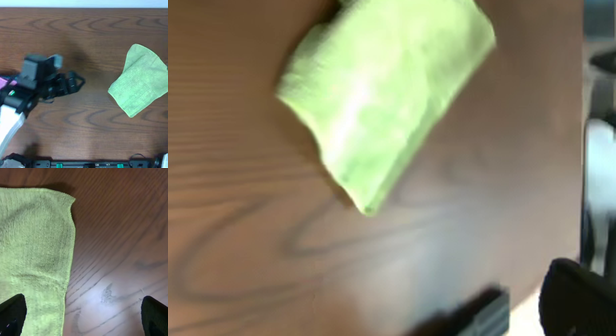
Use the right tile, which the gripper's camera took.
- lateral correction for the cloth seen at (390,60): right
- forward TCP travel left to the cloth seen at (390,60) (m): 0.341
